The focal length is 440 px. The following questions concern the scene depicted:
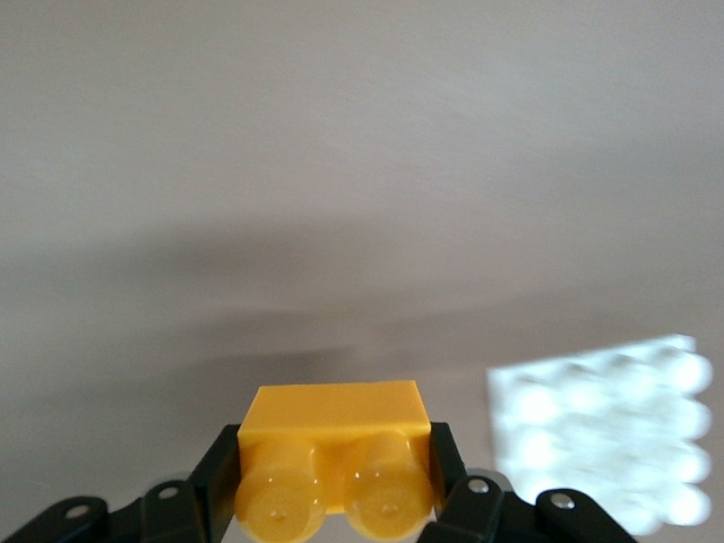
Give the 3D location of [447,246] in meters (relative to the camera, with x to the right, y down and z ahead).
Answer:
(0.047, -0.017, 0.250)

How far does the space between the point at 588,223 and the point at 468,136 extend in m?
0.088

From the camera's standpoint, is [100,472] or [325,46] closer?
[325,46]

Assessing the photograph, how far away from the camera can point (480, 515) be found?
9.9 centimetres

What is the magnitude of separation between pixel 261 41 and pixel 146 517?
0.693 ft

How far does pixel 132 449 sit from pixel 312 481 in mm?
191

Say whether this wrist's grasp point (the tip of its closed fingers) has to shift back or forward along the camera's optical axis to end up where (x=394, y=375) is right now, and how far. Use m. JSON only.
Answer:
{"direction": "forward", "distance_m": 0.099}

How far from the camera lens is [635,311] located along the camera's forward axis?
269mm

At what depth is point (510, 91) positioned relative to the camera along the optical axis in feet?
0.773

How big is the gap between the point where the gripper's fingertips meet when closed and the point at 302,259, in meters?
0.110

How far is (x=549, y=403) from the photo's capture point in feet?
0.871

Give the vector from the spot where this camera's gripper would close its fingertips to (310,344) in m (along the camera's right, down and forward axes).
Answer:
(-0.022, -0.023, 0.091)

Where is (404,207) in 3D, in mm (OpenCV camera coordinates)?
(22, -38, 243)

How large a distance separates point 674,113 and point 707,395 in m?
0.181

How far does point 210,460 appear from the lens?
0.130 meters

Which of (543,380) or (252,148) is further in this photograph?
(543,380)

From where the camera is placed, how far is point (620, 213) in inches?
10.04

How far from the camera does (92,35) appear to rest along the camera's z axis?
0.698 ft

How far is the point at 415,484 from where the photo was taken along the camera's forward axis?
12.4 centimetres

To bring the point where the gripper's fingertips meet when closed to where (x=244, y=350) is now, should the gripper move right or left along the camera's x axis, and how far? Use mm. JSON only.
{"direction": "left", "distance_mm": 59}

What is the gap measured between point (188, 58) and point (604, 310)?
273mm

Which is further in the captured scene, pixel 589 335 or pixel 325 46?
pixel 589 335

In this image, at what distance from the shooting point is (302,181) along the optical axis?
9.28 inches

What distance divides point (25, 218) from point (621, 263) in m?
0.334

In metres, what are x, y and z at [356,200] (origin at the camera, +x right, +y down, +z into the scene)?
(-0.005, -0.041, 0.240)
